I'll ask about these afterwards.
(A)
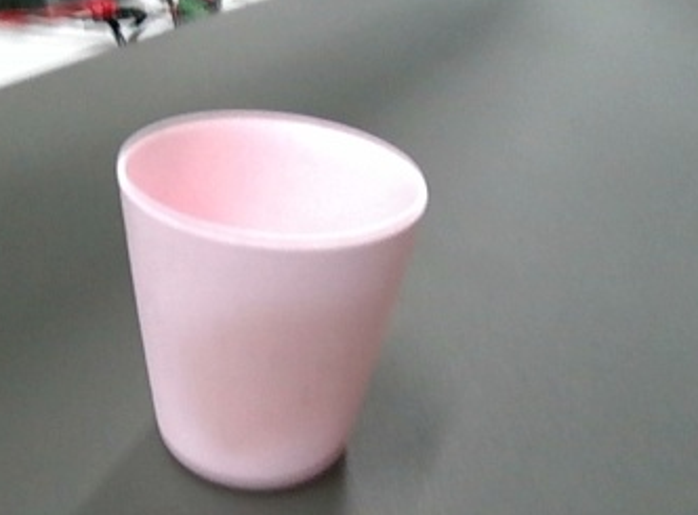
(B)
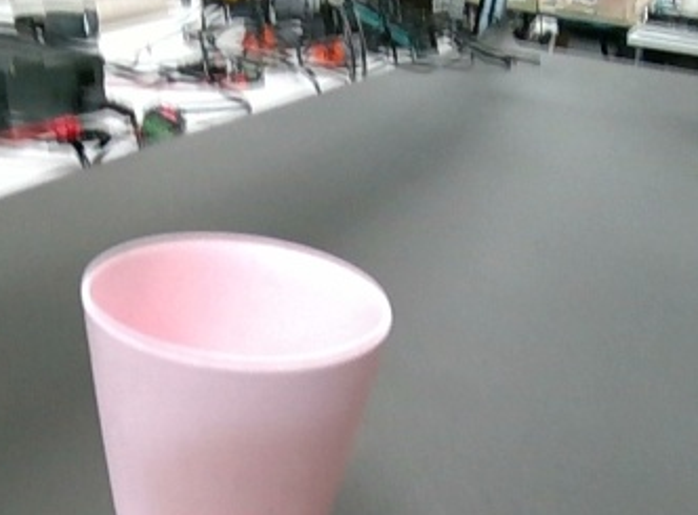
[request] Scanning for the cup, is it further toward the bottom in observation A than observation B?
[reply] no
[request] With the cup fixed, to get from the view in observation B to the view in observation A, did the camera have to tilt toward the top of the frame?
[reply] no
